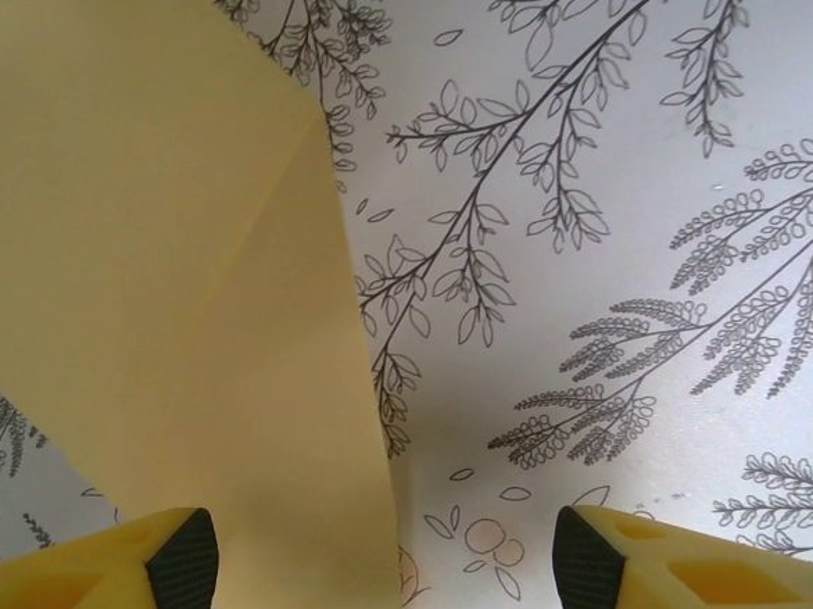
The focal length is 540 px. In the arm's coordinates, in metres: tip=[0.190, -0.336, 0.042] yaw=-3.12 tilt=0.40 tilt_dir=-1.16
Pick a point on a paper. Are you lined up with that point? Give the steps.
Paper: pixel (135, 278)
Going straight down, the gripper lands at: (402, 476)
Gap right in the picture ≈ -0.060 m
Gap up in the picture ≈ 0.045 m
Picture right, in the arm's axes = (cos(yaw), sin(yaw)) = (cos(-3.12), sin(-3.12)) = (-1.000, -0.022)
Picture up, in the arm's axes = (-sin(yaw), cos(yaw)) = (0.022, -1.000)
Move = gap right × picture right + gap up × picture up = -0.060 × (-1.000, -0.022) + 0.045 × (0.022, -1.000) = (0.061, -0.044) m
Target = tip + move = (0.190, -0.336) + (0.061, -0.044) = (0.251, -0.380) m
Distance to move = √(0.061² + (-0.044)²) = 0.075 m
Lined up (within 0.02 m)? 0.075 ≥ 0.02, so no
